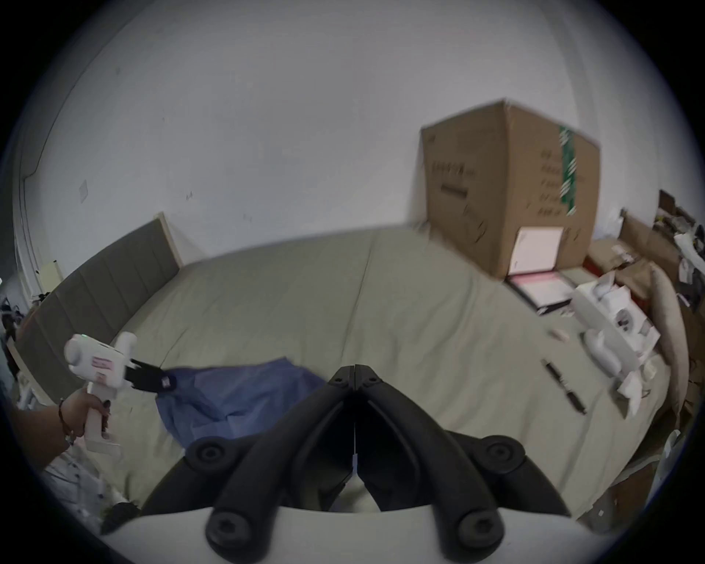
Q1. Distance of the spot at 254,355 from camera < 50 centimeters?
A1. Yes

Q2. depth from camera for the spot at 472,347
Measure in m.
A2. Roughly 0.319 meters

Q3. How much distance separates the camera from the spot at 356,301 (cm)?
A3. Roughly 45.6 centimeters

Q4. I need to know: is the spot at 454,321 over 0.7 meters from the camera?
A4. No

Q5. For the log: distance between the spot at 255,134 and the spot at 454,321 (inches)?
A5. Roughly 43.0 inches

